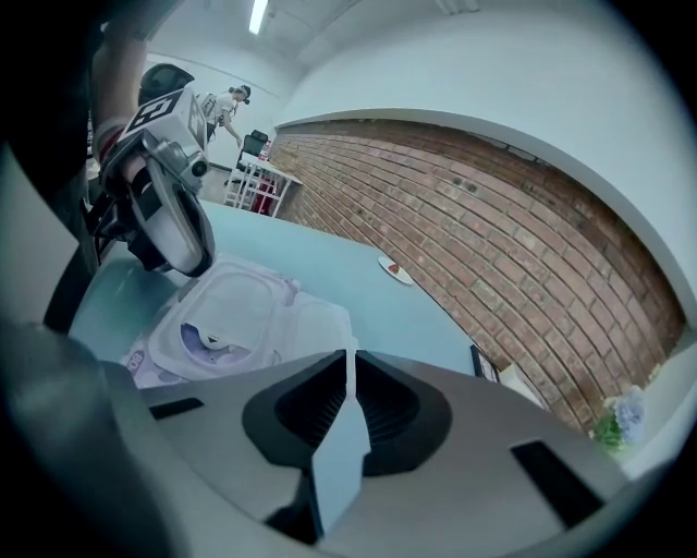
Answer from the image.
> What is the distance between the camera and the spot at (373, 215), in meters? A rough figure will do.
about 0.86 meters
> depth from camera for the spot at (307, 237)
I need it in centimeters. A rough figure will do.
about 45 centimeters
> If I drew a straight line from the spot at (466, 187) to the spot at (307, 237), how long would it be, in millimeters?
about 636 millimeters
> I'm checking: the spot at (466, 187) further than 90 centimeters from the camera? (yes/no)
no
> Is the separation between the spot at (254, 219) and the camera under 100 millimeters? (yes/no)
no
